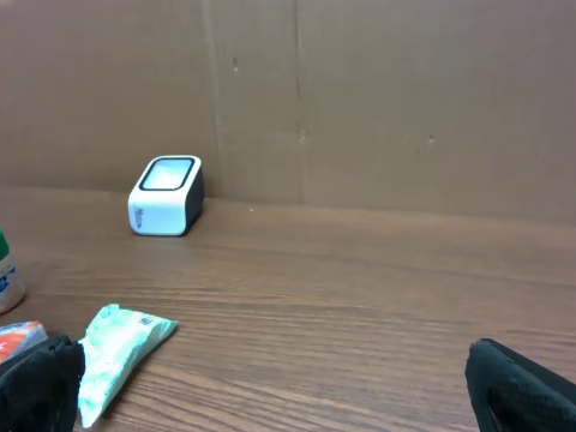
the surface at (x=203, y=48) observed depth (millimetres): 603
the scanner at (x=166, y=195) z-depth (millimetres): 559
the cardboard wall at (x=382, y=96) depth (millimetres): 559
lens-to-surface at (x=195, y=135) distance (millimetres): 671
